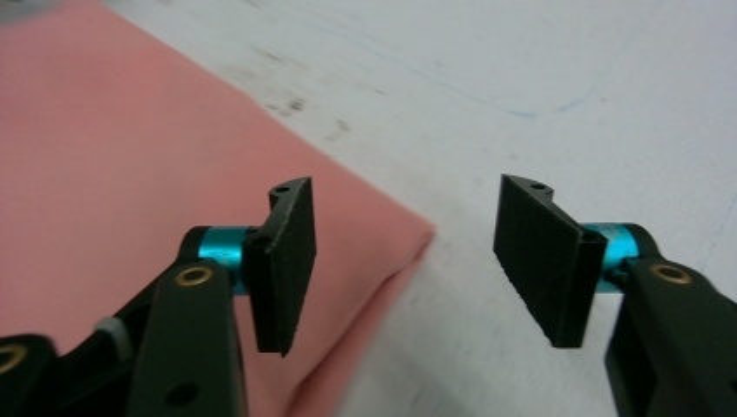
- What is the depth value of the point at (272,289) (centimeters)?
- 7.4 cm.
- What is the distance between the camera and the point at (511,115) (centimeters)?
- 18.4 cm.
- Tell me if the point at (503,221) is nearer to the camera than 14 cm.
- Yes.
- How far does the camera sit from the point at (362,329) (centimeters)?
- 13.1 cm.
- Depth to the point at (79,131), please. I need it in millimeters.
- 205 mm.
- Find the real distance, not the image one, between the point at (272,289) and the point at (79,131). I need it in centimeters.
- 20.0 cm.
